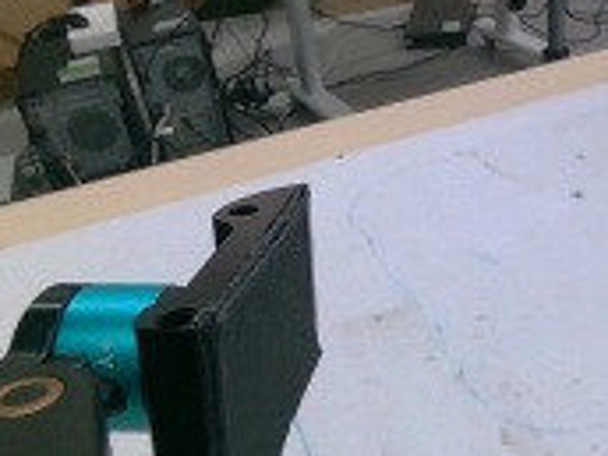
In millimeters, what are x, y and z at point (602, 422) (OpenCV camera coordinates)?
(89, 58, 218)

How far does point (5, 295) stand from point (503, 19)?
76.94 inches

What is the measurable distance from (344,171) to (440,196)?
5.6 cm

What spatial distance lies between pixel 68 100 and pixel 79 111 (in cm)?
2.5

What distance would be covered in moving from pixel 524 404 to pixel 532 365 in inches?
0.69

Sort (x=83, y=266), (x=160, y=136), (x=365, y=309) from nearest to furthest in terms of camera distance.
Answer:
(x=365, y=309), (x=83, y=266), (x=160, y=136)

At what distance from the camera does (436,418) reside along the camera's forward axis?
0.234 m

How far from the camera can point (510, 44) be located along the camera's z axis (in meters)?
2.019

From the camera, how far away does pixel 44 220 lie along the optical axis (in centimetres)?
42.4

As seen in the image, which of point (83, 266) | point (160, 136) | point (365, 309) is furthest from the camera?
point (160, 136)

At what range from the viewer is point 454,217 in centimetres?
32.5

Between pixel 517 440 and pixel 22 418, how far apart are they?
0.589 ft

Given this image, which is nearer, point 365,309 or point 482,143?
point 365,309

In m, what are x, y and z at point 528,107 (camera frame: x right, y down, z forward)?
(0.121, -0.065, 0.398)

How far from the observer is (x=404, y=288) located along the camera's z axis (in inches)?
11.49

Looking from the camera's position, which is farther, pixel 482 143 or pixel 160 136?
pixel 160 136

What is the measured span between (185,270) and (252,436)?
9.90 inches

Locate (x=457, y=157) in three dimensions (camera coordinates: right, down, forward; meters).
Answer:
(0.075, -0.034, 0.367)

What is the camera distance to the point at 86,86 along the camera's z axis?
1.407 metres

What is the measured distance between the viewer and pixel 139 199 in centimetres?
42.2

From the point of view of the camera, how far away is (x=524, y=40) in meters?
2.011

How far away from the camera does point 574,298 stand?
26.5 centimetres
